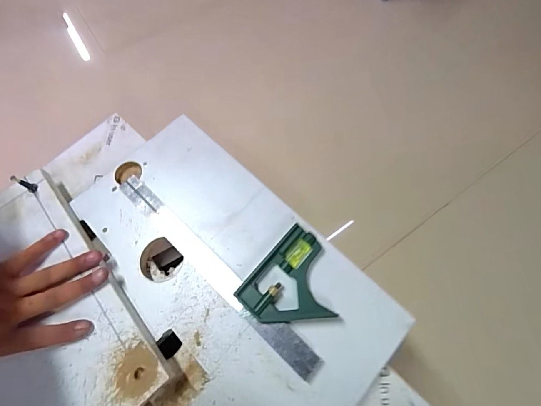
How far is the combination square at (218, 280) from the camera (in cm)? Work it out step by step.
Opposite edges: (120, 167), (321, 364)
Physical size ≈ 32.2 cm
Size in the image = √((321 − 120)² + (364 − 167)²) = 281 px
Focal length ≈ 330 px
Distance = focal length × physical size / size in the image = 330 × 32.2 / 281 = 37.8 cm
